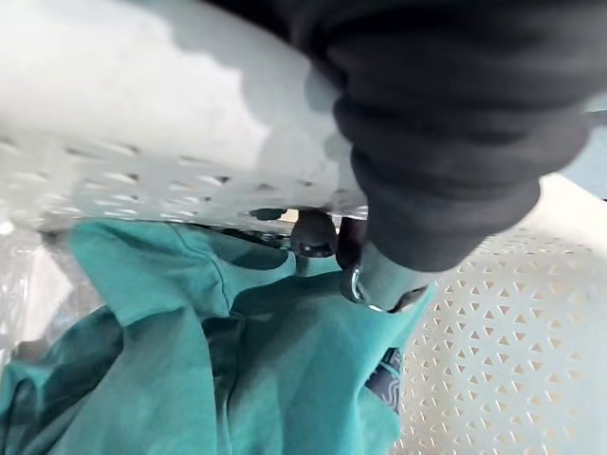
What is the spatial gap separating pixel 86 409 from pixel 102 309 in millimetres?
46

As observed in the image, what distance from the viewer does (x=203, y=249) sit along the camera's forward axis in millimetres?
151

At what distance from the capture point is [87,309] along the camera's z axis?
0.163 m

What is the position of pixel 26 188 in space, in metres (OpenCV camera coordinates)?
(-0.093, -0.015, 0.093)

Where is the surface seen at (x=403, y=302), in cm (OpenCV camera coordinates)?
(3.5, 2.5, 10.7)

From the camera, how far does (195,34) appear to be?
0.146 ft

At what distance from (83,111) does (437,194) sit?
2.71 inches

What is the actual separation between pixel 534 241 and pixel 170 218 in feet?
0.618

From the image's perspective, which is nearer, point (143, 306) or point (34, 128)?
point (34, 128)

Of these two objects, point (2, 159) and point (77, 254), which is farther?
point (77, 254)

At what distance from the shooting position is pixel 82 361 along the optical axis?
14.5 centimetres

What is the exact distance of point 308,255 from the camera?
11.6 cm

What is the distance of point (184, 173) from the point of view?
7.7 centimetres

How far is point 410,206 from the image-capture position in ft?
0.211

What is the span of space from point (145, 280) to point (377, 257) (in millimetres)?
111

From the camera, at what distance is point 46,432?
12.7 cm

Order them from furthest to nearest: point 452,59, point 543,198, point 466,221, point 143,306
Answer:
point 143,306
point 543,198
point 466,221
point 452,59

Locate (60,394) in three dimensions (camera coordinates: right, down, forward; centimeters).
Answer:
(-12.5, 8.0, 14.2)

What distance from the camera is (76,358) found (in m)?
0.145

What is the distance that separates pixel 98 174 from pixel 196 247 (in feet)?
0.234

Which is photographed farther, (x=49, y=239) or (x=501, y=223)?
(x=49, y=239)

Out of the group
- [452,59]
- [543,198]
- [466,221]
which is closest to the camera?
[452,59]

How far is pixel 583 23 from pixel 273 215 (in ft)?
0.331
